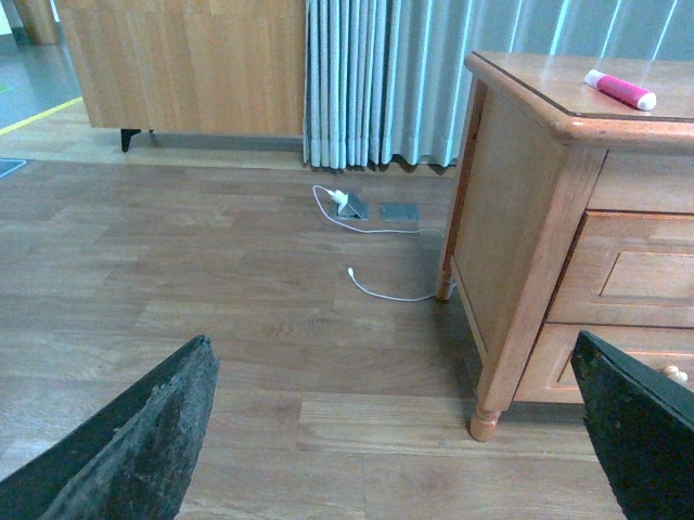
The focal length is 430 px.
Q1. Give the two-axis move, ignoring depth, that centers the gripper on the pink marker at pixel 634,96.
A1. right 0.269 m and up 0.004 m

Q2. Robot self-check: advance 0.47 m in gripper direction; still short of the pink marker at pixel 634,96? Write 1 for yes and 0 for no.
A2. 0

